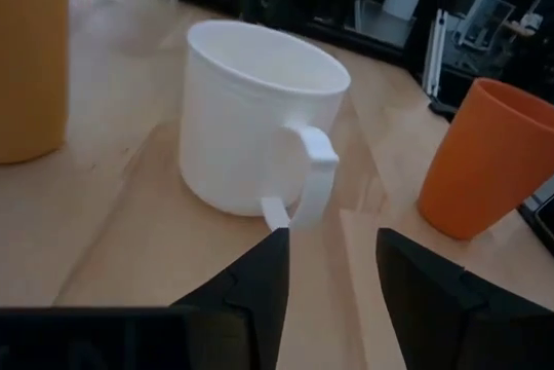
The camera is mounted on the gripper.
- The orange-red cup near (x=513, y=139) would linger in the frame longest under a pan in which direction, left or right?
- Right.
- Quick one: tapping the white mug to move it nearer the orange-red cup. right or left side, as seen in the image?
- Left.
